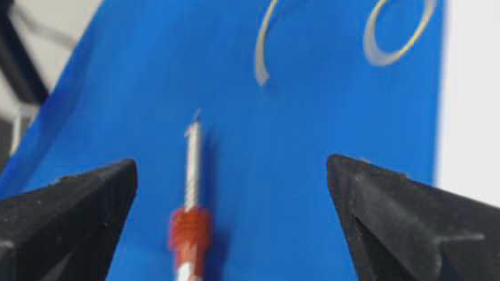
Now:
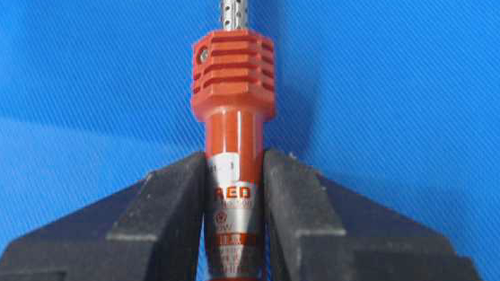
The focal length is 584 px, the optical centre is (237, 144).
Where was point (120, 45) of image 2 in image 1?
[139, 211]
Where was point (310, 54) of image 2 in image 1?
[231, 224]
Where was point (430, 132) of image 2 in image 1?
[282, 266]
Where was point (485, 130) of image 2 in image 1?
[307, 267]
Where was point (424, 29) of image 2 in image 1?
[286, 217]
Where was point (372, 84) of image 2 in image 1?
[258, 241]
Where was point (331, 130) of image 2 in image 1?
[236, 262]
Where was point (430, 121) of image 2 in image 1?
[282, 261]
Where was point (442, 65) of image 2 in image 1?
[292, 235]
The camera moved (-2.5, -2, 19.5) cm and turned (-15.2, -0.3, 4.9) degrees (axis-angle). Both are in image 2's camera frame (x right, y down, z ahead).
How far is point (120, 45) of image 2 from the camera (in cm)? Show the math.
Match in image 1: (139, 211)
Lens distortion: small
With the camera's turn undone = (139, 211) rotated by (15.2, 0.3, -4.9) degrees = (141, 63)
Shift in x = 141 - 120 = 21 px
Pixels from centre = 141 - 237 = -96 px
Depth = (focal length * move right - pixels from centre * move ahead) / shift = (584 * (-2.5) - (-96) * 19.5) / 21 = (-1460 - (-1872)) / 21 = 412 / 21 = 19.6 cm
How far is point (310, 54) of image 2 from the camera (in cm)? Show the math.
Match in image 1: (231, 224)
Lens distortion: small
With the camera's turn undone = (231, 224) rotated by (15.2, 0.3, -4.9) degrees = (234, 68)
Shift in x = 234 - 310 = -76 px
Pixels from centre = 234 - 237 = -3 px
Depth = (focal length * move right - pixels from centre * move ahead) / shift = (584 * (-2.5) - (-3) * 19.5) / (-76) = (-1460 - (-58.5)) / (-76) = -1401.5 / (-76) = 18.4 cm
